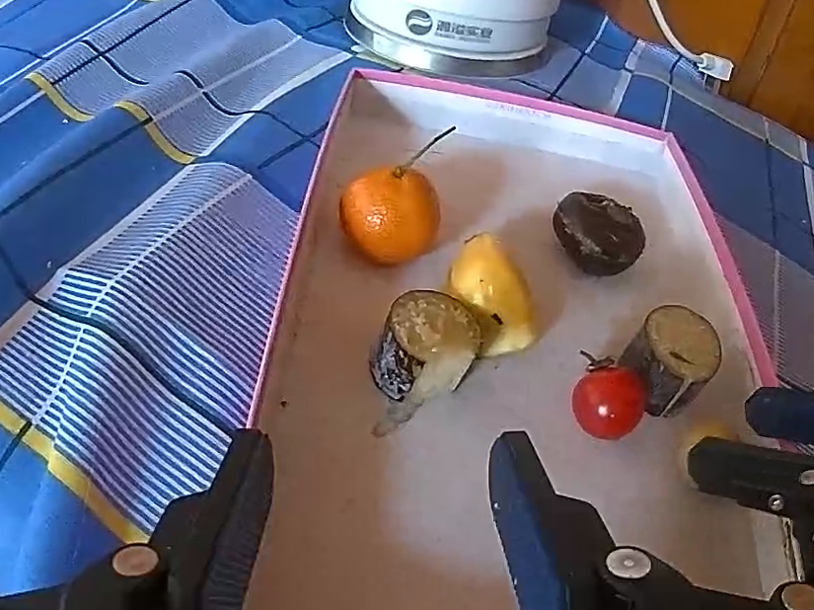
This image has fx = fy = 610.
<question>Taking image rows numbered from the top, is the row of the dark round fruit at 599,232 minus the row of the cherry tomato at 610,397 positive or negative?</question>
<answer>Negative</answer>
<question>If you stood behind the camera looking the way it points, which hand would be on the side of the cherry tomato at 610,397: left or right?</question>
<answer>Right</answer>
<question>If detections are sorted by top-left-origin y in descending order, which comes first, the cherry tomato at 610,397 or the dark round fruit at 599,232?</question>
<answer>The cherry tomato</answer>
